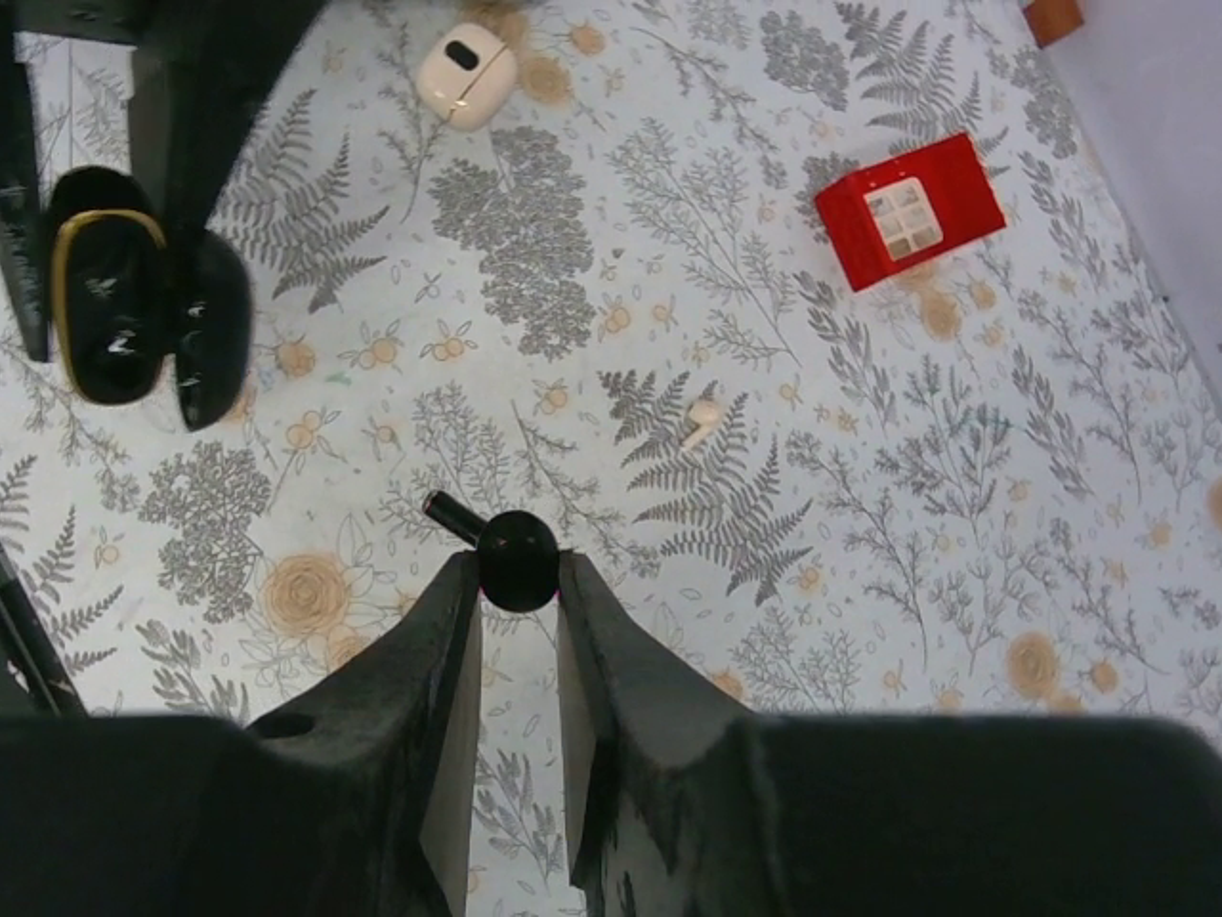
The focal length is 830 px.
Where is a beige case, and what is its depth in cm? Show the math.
Position in the image: (466, 67)
Edges: (433, 47), (501, 106)
Size in the image = √((501 - 433)² + (106 - 47)²) = 90 px
Physical size ≈ 4.5 cm
Depth = focal length · physical size / size in the image = 830 · 4.5 / 90 = 41.5 cm
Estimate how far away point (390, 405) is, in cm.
42.0
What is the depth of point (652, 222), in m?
0.47
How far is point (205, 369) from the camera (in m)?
0.19
